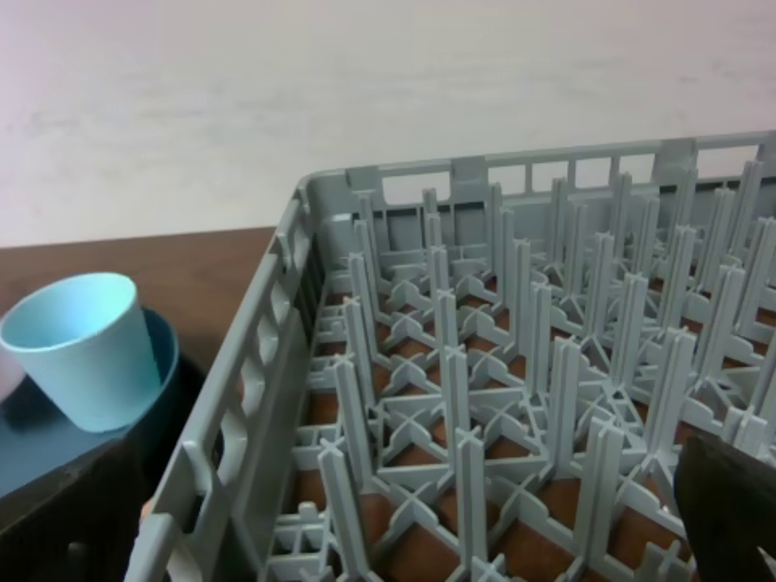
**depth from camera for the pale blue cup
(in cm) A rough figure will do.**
34 centimetres

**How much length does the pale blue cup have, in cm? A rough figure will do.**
10 centimetres

